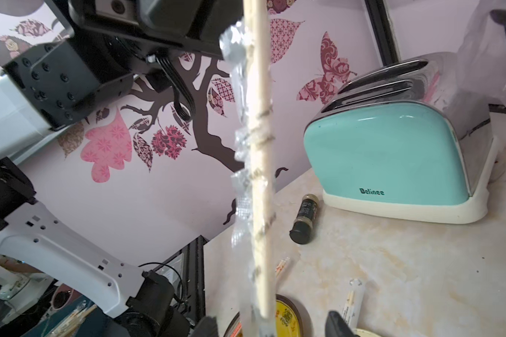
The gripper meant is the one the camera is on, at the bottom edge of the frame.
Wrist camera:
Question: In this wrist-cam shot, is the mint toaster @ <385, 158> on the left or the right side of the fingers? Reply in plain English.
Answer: Compared with the jaws, the mint toaster @ <385, 158> is off to the right.

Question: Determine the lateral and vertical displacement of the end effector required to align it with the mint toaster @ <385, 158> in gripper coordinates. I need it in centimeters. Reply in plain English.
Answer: To line the gripper up with the mint toaster @ <385, 158> in its own frame, it should move 16.9 centimeters to the right and 4.1 centimeters down.

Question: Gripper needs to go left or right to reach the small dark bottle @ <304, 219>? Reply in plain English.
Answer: Relative to my fingers, the small dark bottle @ <304, 219> is on my right.

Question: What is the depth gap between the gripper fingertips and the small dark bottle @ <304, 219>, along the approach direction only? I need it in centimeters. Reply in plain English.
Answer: Looking down the gripper's axis, the fingertips are behind the small dark bottle @ <304, 219> by 36.8 centimeters.

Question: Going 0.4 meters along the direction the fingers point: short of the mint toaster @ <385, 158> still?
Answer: no

